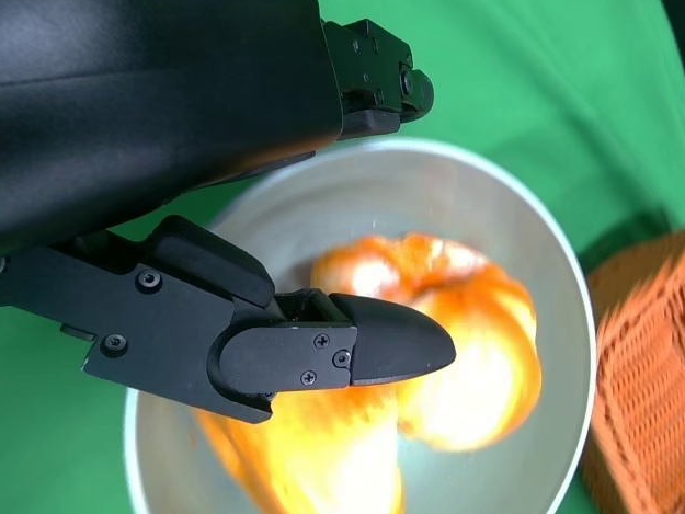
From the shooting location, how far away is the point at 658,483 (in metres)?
0.331

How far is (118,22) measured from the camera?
0.205 ft

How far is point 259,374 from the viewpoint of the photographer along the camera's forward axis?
104mm

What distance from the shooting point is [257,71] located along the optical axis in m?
0.079

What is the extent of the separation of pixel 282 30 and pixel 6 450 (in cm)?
23.3

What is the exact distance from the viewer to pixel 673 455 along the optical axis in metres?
0.337

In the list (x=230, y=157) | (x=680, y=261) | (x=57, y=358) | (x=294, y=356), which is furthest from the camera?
(x=680, y=261)

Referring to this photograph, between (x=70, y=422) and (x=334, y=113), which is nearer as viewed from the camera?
(x=334, y=113)

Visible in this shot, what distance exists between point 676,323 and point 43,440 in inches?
16.97

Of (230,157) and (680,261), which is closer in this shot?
(230,157)

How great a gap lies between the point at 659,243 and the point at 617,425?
12.6 cm

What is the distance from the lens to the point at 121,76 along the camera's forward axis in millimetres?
63

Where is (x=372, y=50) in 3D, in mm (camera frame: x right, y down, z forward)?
(9, -62, 129)

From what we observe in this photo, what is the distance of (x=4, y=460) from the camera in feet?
0.666

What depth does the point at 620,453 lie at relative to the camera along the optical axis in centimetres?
21.6

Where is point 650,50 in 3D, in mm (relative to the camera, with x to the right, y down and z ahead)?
(224, -150, 303)

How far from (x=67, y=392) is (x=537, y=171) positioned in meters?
0.300

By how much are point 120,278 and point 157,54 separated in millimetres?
45

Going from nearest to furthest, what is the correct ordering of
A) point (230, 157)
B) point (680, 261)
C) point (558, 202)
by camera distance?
point (230, 157) < point (680, 261) < point (558, 202)

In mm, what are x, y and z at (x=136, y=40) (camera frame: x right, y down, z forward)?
(-31, -32, 64)

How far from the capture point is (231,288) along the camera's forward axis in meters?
0.102

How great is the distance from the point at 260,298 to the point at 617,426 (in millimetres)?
215

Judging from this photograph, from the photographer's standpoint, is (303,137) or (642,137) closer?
(303,137)
